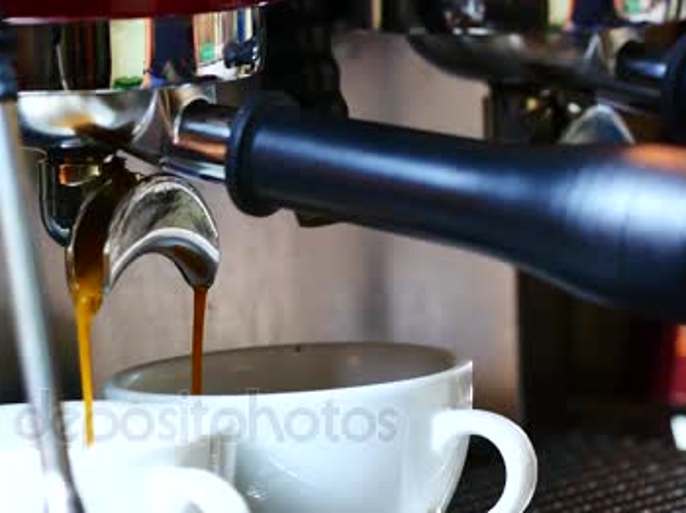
### Looking at this photo, what's the depth of the white ceramic cup at pixel (342, 457)? Measure in cm. Just the number.
76.7

### What's the distance to the black portafilter handle at pixel (524, 206) from the camera position? Measure in cm. Just the number.
65.8

### Estimate depth: the metal lever. Measure in cm. Just the number.
63.1

### How far off is point (347, 165) from whoever took this picture? Measure in cm. Just the number.
69.2

### depth from camera for point (275, 243)
Measure in cm. Just the number.
91.9

### Distance of point (445, 20) from camera < 40 cm?
No

